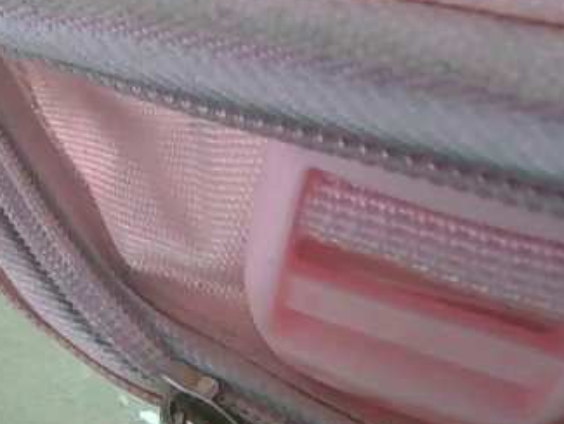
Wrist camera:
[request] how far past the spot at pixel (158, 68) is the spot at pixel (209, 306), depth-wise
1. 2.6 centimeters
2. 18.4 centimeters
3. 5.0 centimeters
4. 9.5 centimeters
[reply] 1.
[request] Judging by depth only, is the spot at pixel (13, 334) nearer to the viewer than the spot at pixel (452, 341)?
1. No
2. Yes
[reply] 1.
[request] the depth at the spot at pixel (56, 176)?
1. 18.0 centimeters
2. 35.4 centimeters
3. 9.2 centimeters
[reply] 3.
